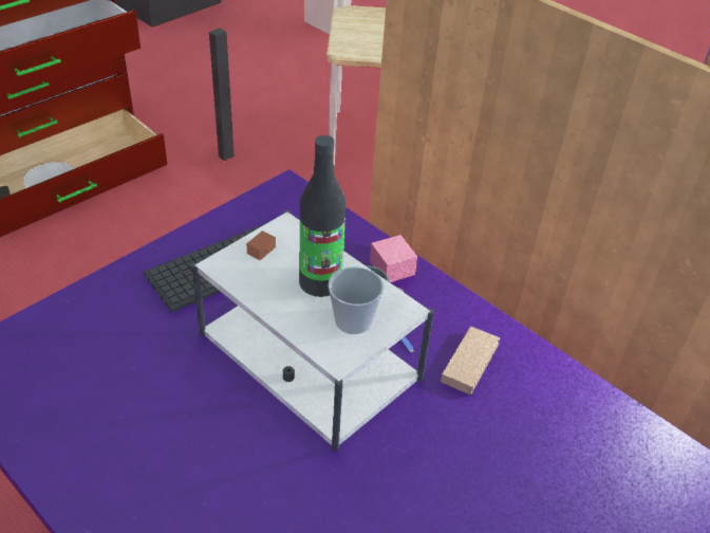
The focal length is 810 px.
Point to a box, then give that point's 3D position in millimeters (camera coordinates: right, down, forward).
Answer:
(470,360), at (220, 178, 1541)

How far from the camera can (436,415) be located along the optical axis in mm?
1473

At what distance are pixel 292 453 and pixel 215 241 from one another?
57.7cm

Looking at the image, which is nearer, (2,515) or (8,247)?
(2,515)

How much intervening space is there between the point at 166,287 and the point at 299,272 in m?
0.37

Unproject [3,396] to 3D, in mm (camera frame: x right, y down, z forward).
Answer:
(-631, 232, 1455)

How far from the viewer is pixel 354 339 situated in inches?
53.14

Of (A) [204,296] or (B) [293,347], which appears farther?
(A) [204,296]

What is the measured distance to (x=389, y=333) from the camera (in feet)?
4.48

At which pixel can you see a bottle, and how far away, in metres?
[321, 223], 1.305 metres

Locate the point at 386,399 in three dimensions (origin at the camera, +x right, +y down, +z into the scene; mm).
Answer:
(57, 241, 1474)

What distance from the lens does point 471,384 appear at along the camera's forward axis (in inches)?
58.95

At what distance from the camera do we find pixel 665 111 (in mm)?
1563

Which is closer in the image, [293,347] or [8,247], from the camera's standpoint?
[293,347]

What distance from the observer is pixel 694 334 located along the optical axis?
1759mm

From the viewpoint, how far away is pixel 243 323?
1.59 m

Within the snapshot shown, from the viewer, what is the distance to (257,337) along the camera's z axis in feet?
5.14

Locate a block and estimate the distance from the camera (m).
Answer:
[261,245], 1.471 m

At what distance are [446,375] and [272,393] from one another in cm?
32.5

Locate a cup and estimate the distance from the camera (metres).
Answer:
(356, 292), 1.384 metres

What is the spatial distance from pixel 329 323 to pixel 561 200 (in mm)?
743
